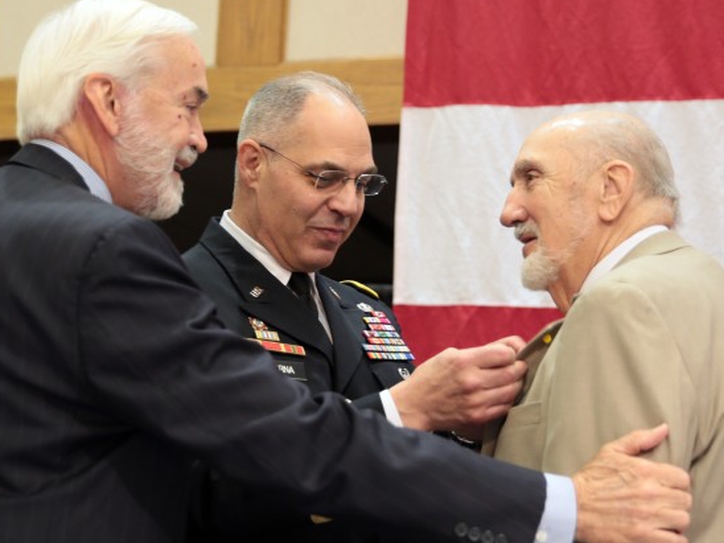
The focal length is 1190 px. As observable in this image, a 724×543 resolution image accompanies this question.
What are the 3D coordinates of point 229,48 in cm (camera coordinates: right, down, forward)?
(-50, -85, 453)

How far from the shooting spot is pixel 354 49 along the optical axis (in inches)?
176

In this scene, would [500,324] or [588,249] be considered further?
[500,324]

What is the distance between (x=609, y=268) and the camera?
2.07 m

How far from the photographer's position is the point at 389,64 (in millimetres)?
4288

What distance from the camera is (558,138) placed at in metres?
2.19

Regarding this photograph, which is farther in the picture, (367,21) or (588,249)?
(367,21)

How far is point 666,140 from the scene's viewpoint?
3448mm

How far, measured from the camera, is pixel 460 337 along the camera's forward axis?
356cm

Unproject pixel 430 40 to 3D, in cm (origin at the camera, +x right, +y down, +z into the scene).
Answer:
(21, -73, 375)

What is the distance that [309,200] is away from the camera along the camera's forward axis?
2.48 metres

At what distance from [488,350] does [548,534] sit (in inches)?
18.3

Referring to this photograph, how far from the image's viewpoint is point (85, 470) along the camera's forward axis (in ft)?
5.38

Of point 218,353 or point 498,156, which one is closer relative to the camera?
point 218,353

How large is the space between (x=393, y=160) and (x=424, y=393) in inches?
122

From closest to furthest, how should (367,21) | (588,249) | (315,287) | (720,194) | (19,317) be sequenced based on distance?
(19,317), (588,249), (315,287), (720,194), (367,21)

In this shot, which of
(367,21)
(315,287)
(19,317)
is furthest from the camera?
(367,21)

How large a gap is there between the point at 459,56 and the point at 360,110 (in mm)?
1215

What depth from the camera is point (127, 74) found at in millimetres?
1910

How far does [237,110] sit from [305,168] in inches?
80.1

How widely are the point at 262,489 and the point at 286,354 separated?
0.64 metres

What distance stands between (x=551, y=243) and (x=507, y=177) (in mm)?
1440

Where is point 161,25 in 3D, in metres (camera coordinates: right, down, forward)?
(-0.33, -0.40, 1.95)
